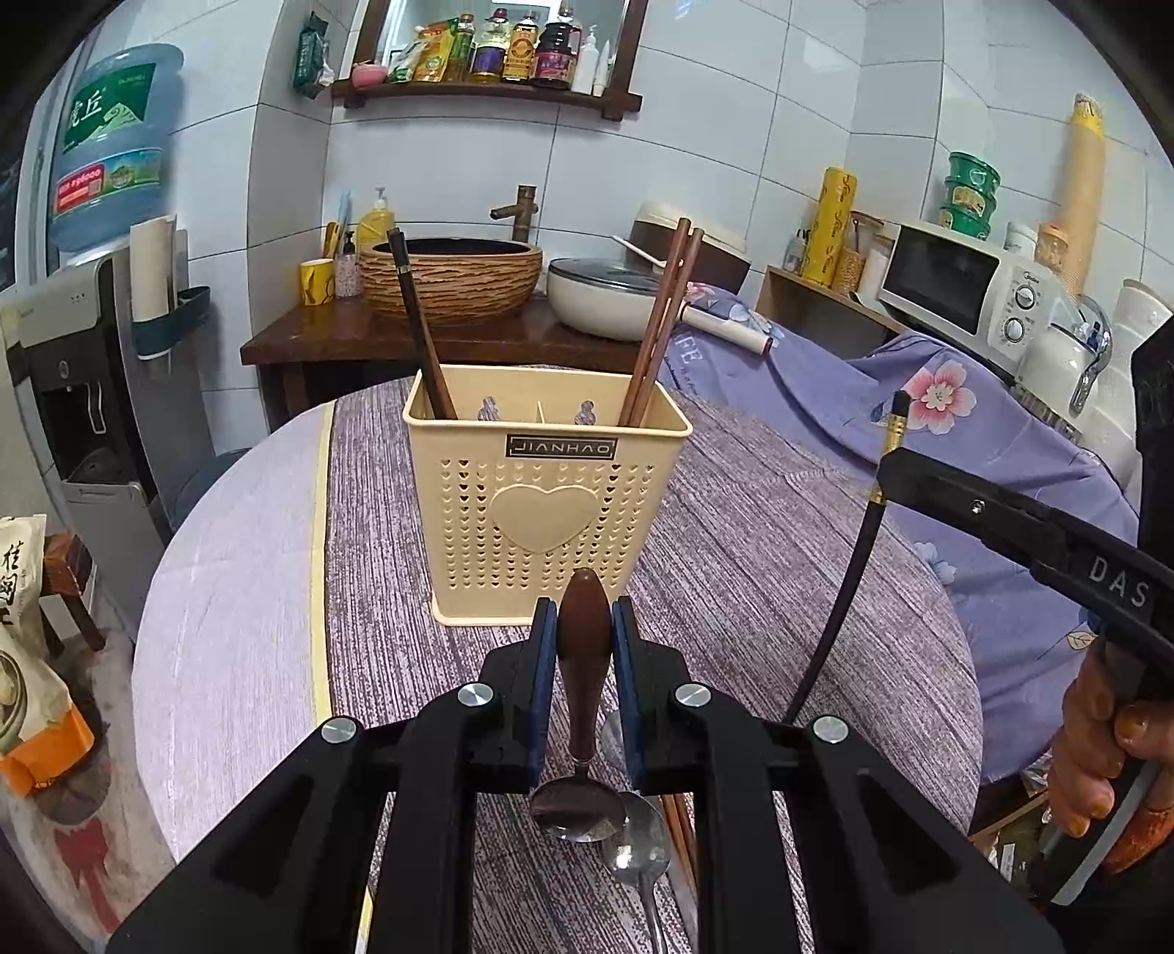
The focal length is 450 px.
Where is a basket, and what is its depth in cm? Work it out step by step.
Pixel: (532, 494)
Opposite edges: (417, 495), (662, 495)
Size in the image = 662 - 417 = 245 px
Real size ≈ 13.0 cm
Depth = focal length × real size / size in the image = 450 × 13.0 / 245 = 23.9 cm
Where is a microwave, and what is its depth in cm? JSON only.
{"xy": [931, 286], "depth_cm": 71.1}
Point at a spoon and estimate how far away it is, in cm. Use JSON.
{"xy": [577, 806], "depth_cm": 10.3}
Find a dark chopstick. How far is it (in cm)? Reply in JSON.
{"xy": [425, 352], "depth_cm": 22.6}
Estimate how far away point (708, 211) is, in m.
1.060
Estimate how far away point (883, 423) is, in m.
0.710
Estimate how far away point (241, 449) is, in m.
0.778
